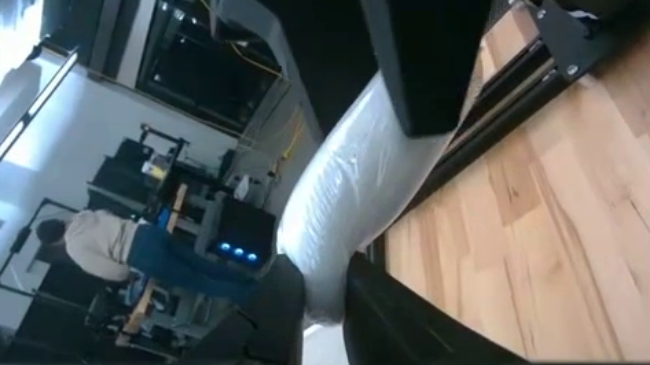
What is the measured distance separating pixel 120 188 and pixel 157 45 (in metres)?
1.611

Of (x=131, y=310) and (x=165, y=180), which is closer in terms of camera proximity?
(x=131, y=310)

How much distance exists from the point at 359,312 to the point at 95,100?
508.0cm

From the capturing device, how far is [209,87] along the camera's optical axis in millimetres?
4809

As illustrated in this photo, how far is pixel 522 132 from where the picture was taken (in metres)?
0.498

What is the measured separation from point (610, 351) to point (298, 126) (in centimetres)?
392.3

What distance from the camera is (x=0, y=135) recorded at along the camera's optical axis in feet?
12.344

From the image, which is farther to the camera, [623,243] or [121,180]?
[121,180]

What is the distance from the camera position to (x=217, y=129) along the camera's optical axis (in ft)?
16.290

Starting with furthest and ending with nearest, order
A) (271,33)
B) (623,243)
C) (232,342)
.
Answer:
(623,243) → (271,33) → (232,342)

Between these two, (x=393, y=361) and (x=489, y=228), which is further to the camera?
(x=489, y=228)

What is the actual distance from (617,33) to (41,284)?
4026 millimetres

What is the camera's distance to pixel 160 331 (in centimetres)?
335.5

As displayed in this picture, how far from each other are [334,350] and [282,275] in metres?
0.175

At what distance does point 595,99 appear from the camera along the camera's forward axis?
43.3 centimetres

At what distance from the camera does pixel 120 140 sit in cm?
437.1

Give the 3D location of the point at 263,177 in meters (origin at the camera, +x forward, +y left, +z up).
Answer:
(4.463, 0.635, 0.047)

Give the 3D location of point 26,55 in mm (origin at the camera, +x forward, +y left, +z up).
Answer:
(4181, 2969, 1270)

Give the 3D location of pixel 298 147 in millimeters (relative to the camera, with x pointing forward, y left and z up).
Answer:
(3978, 244, 310)

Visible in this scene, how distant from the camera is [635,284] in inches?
12.99

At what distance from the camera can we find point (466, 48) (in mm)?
91

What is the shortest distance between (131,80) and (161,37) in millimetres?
580

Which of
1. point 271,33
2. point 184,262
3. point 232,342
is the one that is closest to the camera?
point 232,342
